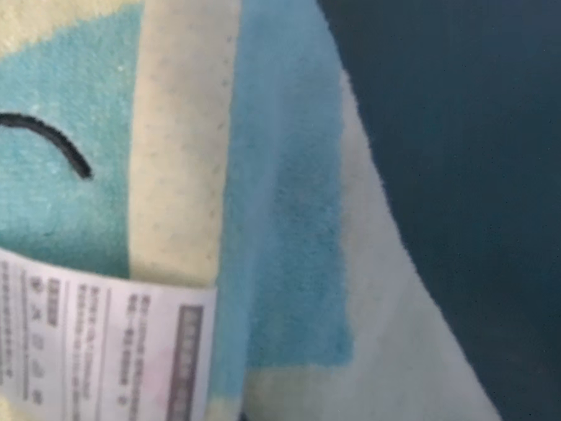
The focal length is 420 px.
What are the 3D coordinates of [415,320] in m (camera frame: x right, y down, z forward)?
(0.044, 0.036, 0.164)

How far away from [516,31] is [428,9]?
4.2 centimetres

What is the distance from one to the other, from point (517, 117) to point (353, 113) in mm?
81

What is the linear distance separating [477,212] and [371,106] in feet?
0.21

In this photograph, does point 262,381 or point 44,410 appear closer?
point 44,410

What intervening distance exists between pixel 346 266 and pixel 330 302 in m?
0.01

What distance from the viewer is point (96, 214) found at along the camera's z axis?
89 millimetres

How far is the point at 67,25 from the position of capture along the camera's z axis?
0.08 metres

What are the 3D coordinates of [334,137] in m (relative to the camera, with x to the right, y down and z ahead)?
(0.014, -0.020, 0.130)

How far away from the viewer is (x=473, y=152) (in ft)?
0.58

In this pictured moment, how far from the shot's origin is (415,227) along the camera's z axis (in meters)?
0.17

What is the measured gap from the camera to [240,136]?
96 millimetres

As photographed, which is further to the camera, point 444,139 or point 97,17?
point 444,139

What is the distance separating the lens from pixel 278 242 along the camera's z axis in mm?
119

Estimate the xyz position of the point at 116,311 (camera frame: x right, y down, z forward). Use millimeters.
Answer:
(-32, 19, 76)

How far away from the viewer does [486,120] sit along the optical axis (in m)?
0.18

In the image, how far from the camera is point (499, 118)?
0.18 meters

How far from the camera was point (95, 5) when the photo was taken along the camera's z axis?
84mm

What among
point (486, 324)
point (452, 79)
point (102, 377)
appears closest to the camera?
point (102, 377)

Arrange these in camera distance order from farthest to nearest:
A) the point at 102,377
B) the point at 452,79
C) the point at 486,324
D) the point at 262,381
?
the point at 486,324
the point at 452,79
the point at 262,381
the point at 102,377

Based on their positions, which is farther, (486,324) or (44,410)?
(486,324)

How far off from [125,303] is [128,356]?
10 millimetres

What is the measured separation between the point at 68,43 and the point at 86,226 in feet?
0.13
